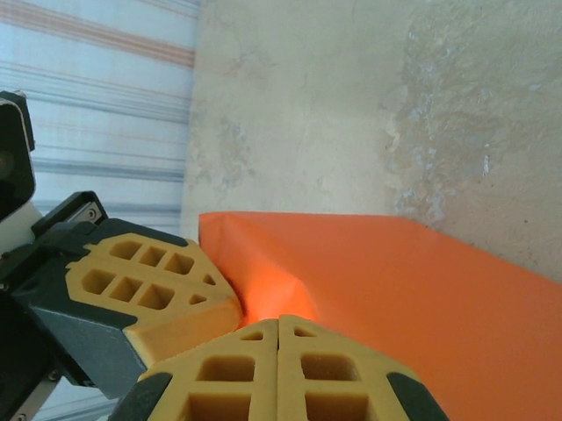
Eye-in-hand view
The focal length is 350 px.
- Ranking the surface at column 249, row 230 and the surface at column 456, row 87 by distance from the camera, which comes out farther?
- The surface at column 456, row 87.
- Q: distance between the surface at column 249, row 230 and the surface at column 166, row 320, in millimetres?
- 44 millimeters.
- What's the depth of the surface at column 166, row 320 in this frame, in millimetres?
- 119 millimeters.
- Camera-to-surface at column 132, row 279 range, in millimetres?
- 131 millimeters.
- Need to know if the surface at column 236, row 125 is further from the camera than the surface at column 340, row 193.
- Yes.
- From this vantage point, how far off is the surface at column 132, row 231, in millimetres?
- 152 millimeters.
